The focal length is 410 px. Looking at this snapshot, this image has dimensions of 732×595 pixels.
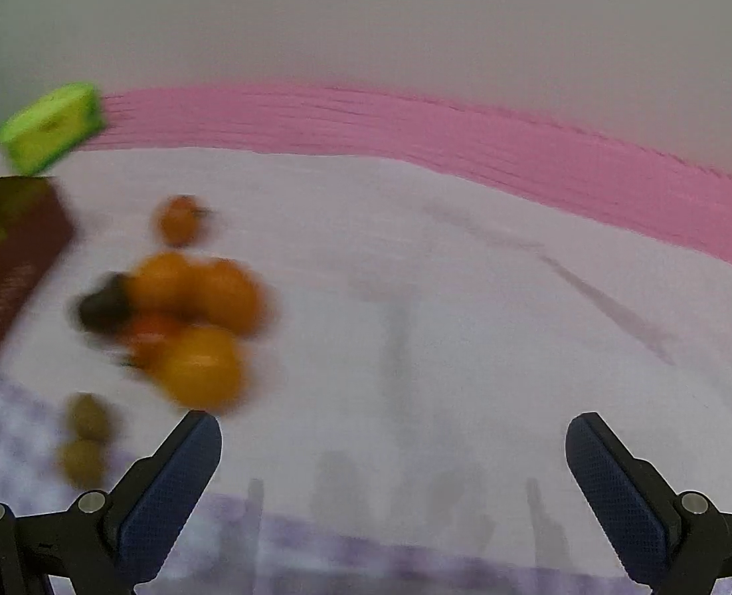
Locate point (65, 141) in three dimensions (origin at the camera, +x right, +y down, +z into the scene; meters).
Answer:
(-0.341, -0.172, 0.346)

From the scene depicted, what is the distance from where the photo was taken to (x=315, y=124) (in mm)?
341

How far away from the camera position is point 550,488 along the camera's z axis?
14.3 centimetres

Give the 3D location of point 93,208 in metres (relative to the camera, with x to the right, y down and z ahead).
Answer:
(-0.222, -0.071, 0.276)

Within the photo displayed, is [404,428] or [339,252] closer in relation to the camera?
[404,428]

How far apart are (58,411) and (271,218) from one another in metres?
0.174

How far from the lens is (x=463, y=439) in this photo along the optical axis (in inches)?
6.29

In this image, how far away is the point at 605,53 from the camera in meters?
0.285

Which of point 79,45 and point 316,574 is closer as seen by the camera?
point 316,574

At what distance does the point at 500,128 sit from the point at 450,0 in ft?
0.437

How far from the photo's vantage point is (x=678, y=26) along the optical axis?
23.3 cm

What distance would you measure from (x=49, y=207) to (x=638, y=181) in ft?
1.543

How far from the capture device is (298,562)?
12.9cm

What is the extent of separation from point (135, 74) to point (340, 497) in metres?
0.559

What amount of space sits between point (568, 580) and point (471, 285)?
15.3 cm

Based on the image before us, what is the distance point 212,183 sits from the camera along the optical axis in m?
0.285

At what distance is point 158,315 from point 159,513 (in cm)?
12.2

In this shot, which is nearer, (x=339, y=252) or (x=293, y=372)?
(x=293, y=372)

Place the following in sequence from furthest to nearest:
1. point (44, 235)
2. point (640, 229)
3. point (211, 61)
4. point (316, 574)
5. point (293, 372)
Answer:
1. point (211, 61)
2. point (640, 229)
3. point (44, 235)
4. point (293, 372)
5. point (316, 574)

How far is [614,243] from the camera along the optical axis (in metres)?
0.243

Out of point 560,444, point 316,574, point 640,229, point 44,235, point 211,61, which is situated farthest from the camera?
point 211,61

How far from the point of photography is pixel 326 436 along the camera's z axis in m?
0.164

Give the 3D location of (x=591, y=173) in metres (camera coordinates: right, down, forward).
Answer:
(0.189, -0.105, 0.298)
